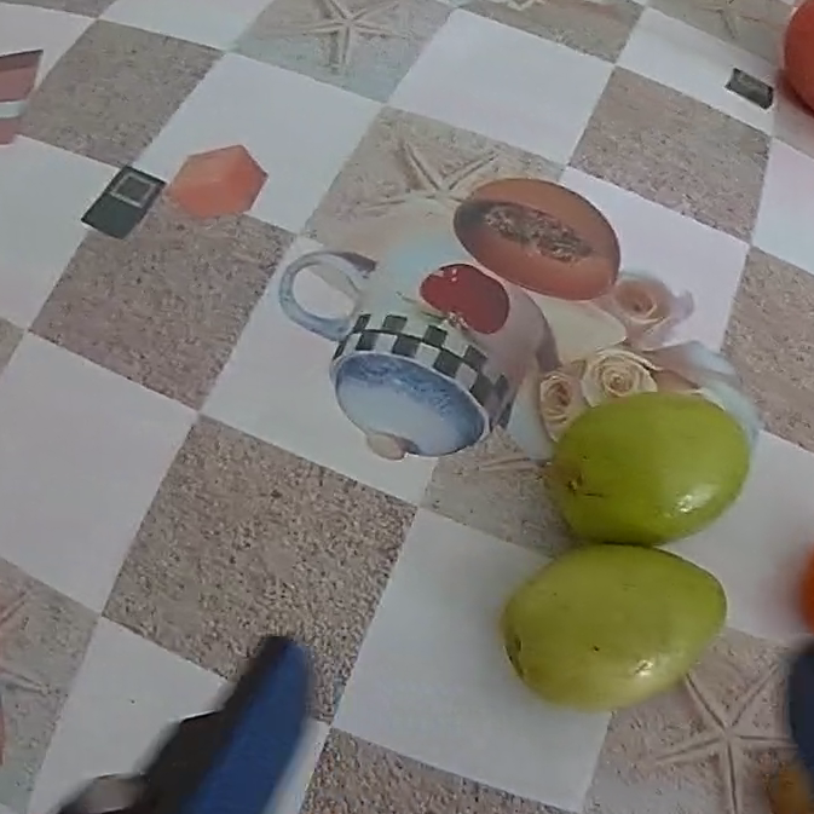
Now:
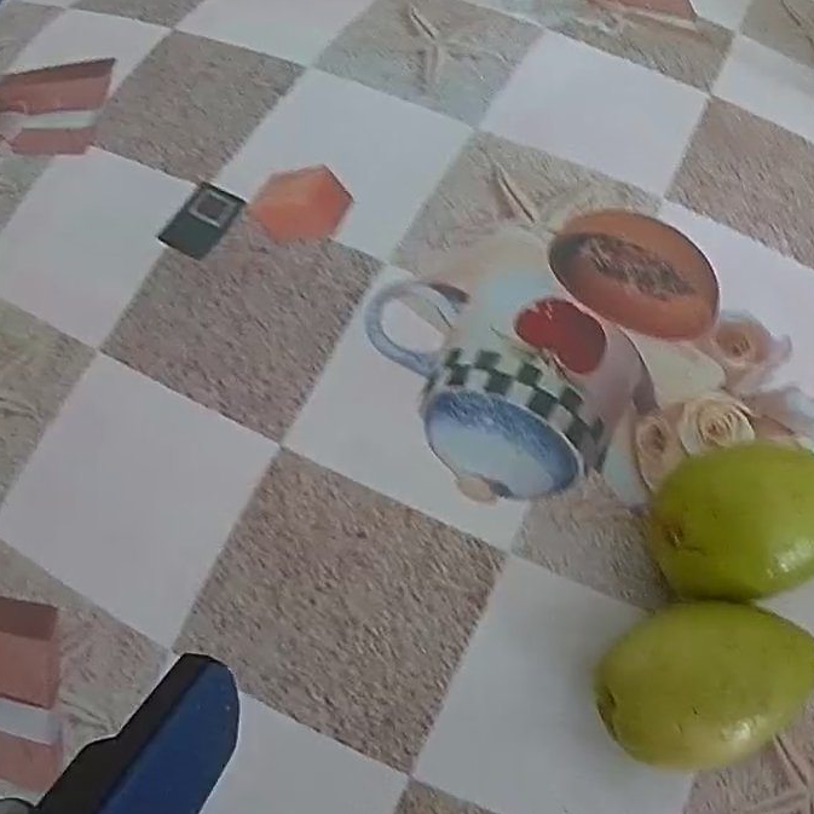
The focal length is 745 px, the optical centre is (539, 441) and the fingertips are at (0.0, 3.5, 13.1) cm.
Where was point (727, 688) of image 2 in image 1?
[629, 626]
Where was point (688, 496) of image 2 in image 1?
[588, 446]
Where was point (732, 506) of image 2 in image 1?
[627, 452]
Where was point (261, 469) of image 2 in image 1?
[181, 437]
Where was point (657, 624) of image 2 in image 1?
[561, 569]
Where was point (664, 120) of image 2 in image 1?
[569, 91]
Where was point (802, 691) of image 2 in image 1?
[707, 630]
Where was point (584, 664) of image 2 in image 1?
[493, 610]
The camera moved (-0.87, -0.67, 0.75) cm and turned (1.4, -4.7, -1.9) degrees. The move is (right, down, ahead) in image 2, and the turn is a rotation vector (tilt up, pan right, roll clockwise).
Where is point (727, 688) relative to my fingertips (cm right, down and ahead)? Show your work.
Match in image 1: (629, 626)
Lens distortion: too large to triangulate
Estimated depth ≈ 14.2 cm
Right of the camera ≈ 3.8 cm
Down from the camera ≈ 5.0 cm
Offset = (right, down, depth) − fingertips = (3.8, 5.0, 14.2) − (0.0, 3.5, 13.1) = (3.8, 1.5, 1.1) cm
Between the fingers? maybe
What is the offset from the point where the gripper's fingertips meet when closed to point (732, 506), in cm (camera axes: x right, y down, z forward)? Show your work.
Match in image 1: (627, 452)
Lens distortion: too large to triangulate
Estimated depth ≈ 15.8 cm
Right of the camera = (x − centre x) × depth / focal length = (732 − 539) × 15.8 / 745 = 4.1 cm
Down from the camera = (y − centre y) × depth / focal length = (506 − 441) × 15.8 / 745 = 1.4 cm
Offset = (right, down, depth) − fingertips = (4.1, 1.4, 15.8) − (0.0, 3.5, 13.1) = (4.1, -2.1, 2.7) cm
Between the fingers? no
